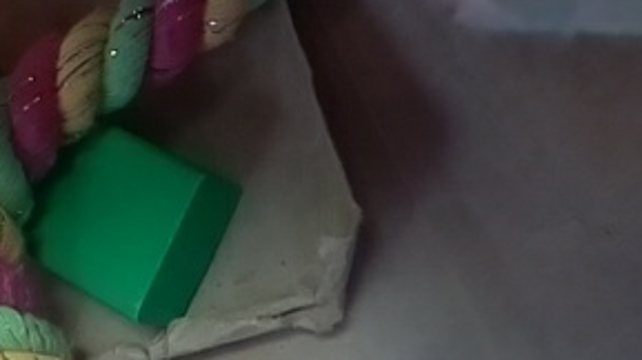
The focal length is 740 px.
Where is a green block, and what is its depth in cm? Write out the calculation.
Pixel: (127, 223)
Edges: (42, 182), (208, 263)
Size in the image = sqrt((208 - 42)^2 + (263 - 182)^2) = 185 px
Physical size ≈ 3.3 cm
Distance from the camera = focal length * physical size / size in the image = 740 * 3.3 / 185 = 13.2 cm
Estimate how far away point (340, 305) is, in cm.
12.7
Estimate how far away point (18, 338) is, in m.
0.121
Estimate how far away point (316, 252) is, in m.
0.129
